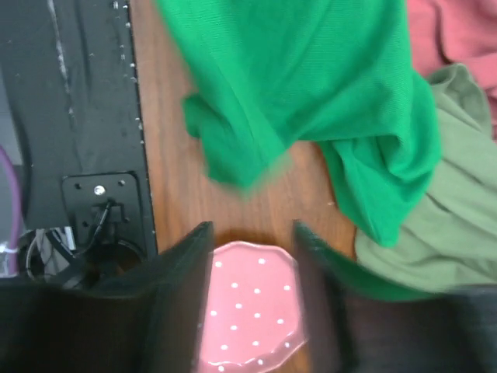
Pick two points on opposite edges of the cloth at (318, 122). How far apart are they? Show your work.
Real size ≈ 23.7 cm
Opposite edges: (186, 122), (435, 122)
Apparent size = 435 - 186 = 249 px
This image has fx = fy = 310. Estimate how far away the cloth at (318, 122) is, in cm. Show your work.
Depth = focal length · real size / apparent size = 310 · 23.7 / 249 = 29.5 cm
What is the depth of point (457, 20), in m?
0.299
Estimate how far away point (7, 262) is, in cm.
30.6
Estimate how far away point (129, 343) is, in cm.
5.8
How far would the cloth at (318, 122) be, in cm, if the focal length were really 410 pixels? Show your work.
Depth = focal length · real size / apparent size = 410 · 23.7 / 249 = 39.0 cm
